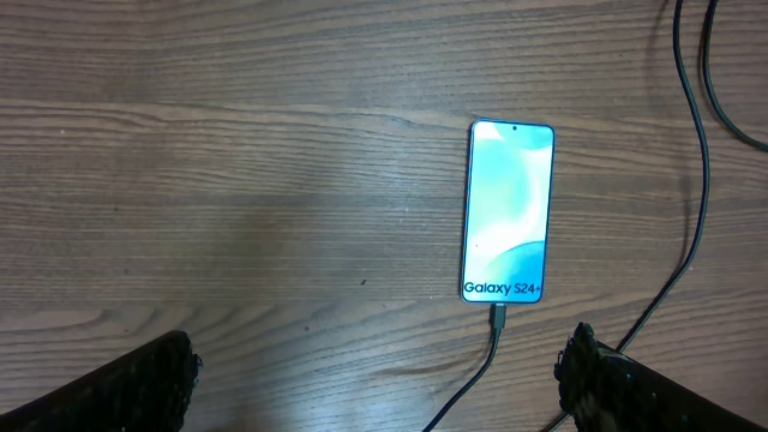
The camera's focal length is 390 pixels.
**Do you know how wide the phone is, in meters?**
0.074

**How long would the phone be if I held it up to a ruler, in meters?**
0.156

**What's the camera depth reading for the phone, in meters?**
0.334

